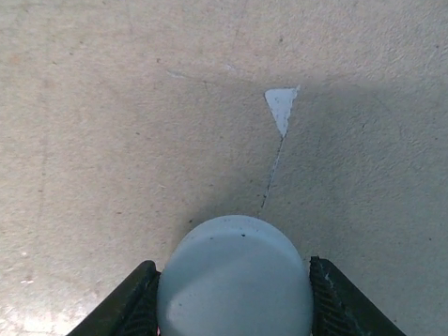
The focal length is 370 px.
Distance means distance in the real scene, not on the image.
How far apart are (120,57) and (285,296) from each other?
80 millimetres

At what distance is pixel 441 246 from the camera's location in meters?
0.10

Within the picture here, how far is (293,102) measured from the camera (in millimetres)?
105

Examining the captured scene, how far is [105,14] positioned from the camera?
10.8 centimetres

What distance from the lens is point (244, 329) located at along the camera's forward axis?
0.284ft

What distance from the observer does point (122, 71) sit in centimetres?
10.8

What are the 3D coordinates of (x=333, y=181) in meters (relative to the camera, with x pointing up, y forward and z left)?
(-0.004, 0.105, -0.031)

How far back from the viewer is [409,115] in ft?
0.34

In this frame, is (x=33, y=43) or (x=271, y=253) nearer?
(x=271, y=253)

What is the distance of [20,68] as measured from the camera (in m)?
0.11

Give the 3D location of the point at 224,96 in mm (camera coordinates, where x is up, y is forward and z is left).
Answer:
(21, 106, 0)

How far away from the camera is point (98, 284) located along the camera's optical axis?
0.363 ft

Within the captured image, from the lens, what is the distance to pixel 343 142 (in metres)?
0.10

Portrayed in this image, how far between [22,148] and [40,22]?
3.8 cm

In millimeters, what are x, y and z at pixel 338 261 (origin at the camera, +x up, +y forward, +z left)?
(-27, 106, -33)

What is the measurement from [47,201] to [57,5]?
59 mm

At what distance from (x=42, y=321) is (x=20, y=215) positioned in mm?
33

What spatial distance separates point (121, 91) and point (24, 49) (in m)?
0.03

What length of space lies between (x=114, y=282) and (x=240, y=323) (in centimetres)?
4.3

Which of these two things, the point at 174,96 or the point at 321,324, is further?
the point at 174,96
